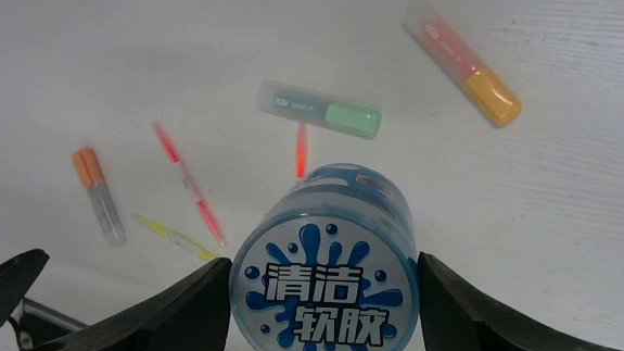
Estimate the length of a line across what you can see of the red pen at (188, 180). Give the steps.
Physical size ~ 15.0 cm
Edges: (155, 122), (224, 244)
Size in pixels = sqrt((224 - 155)**2 + (244 - 122)**2) = 140 px
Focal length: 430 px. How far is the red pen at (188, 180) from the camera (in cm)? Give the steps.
Depth = focal length * physical size / size in pixels = 430 * 15.0 / 140 = 46.1 cm
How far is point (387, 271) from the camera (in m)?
0.135
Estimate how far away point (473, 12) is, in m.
0.332
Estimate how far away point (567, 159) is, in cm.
32.6
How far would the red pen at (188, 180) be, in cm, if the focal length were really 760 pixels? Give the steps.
Depth = focal length * physical size / size in pixels = 760 * 15.0 / 140 = 81.4 cm
